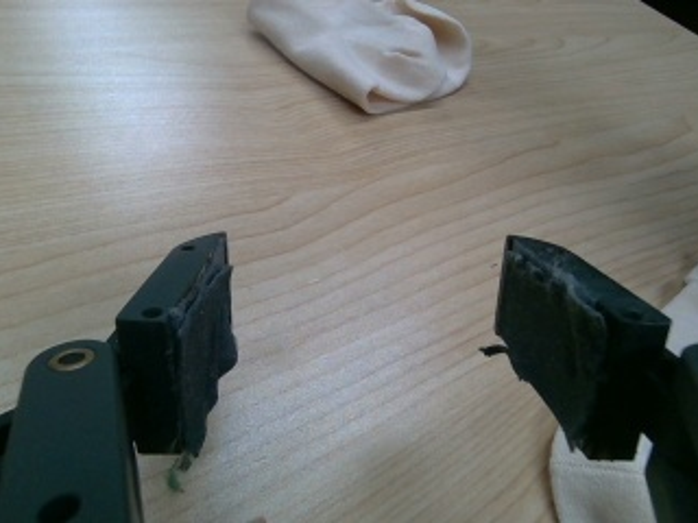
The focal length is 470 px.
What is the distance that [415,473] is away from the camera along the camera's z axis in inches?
4.38

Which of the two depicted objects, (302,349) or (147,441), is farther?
(302,349)

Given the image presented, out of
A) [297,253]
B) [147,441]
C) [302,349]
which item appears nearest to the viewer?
[147,441]

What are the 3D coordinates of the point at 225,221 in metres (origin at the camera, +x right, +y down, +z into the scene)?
(-0.038, -0.012, 0.144)

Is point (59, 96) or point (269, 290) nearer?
point (269, 290)

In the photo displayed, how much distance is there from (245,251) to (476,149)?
12.8 cm

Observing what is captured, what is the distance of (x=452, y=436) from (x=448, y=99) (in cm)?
17.8

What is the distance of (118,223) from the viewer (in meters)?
0.130

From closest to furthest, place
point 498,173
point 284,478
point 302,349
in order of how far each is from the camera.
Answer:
point 284,478 → point 302,349 → point 498,173

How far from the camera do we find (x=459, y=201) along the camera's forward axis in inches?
7.40

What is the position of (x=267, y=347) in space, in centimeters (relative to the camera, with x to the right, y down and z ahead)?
(-2.1, 2.2, 12.0)

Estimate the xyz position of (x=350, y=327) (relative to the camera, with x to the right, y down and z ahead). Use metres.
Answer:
(0.000, 0.019, 0.132)

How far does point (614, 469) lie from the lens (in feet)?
0.382

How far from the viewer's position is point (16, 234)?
0.118 meters

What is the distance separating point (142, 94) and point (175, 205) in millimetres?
60

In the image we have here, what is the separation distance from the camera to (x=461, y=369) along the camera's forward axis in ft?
0.444

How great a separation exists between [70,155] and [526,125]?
21.2 cm

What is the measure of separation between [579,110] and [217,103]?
214 mm

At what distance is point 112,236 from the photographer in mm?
127

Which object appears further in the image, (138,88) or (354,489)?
(138,88)

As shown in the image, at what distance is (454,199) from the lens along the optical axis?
0.616 ft

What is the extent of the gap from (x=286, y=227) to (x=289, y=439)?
67mm

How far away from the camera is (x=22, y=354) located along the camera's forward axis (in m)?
0.099
